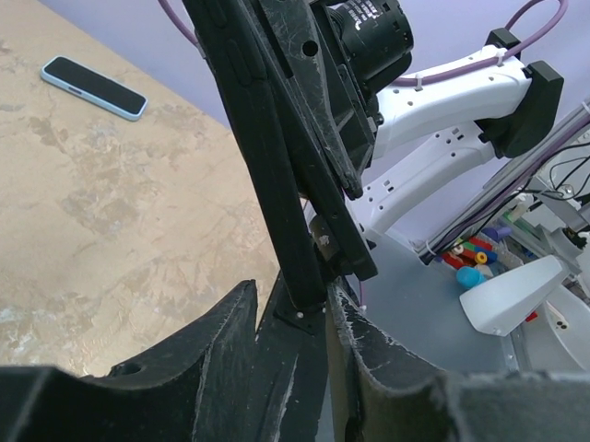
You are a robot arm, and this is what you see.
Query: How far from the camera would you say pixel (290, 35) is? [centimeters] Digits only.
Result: 19.1
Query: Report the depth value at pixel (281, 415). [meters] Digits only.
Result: 0.457
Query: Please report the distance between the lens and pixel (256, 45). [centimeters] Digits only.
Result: 10.2
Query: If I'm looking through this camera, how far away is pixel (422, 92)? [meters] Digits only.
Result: 0.372
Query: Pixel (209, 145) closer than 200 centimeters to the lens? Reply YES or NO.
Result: YES
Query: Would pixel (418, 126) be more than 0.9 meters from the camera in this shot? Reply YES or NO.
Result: NO
